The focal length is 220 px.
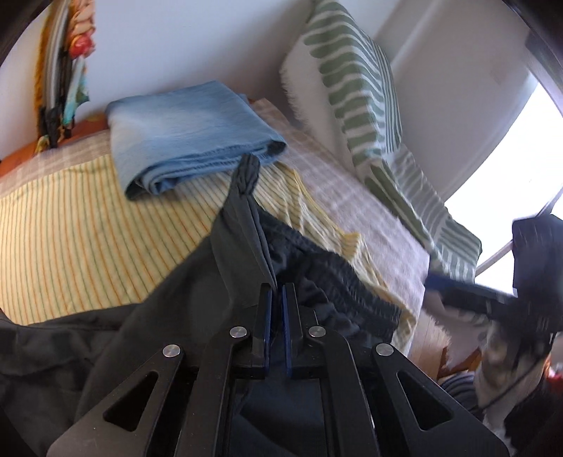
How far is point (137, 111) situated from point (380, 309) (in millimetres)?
406

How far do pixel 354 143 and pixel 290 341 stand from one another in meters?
0.503

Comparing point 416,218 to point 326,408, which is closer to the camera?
point 326,408

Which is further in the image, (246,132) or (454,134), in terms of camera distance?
(454,134)

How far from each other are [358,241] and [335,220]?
0.146 ft

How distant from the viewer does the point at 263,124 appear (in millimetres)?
292

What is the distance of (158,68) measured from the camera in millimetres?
277

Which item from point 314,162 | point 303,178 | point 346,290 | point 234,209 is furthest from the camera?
point 314,162

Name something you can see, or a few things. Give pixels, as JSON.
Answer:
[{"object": "yellow striped sheet", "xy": [81, 229]}]

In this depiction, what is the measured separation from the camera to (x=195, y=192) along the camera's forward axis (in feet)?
0.740

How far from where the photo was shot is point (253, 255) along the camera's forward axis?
14.0cm

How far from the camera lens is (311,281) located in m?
0.180

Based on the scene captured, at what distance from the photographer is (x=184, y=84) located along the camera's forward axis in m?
0.354

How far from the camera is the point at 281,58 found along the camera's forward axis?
47.4 cm

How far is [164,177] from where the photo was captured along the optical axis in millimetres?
184

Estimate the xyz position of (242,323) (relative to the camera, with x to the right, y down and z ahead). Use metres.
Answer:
(-0.016, 0.039, 0.087)

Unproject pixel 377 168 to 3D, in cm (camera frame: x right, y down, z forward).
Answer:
(22.9, -15.0, 45.8)

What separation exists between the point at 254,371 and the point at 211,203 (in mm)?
193
